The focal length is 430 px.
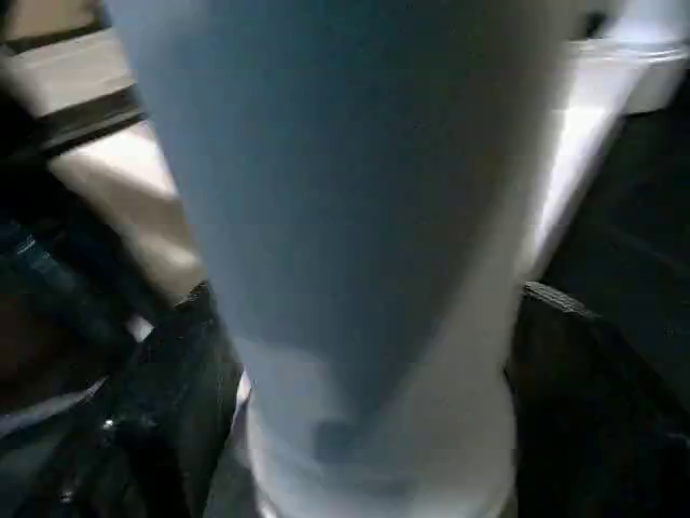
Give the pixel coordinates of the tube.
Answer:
[356,215]

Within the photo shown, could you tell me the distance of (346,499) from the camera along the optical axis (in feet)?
0.245

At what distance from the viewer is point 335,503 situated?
75 mm
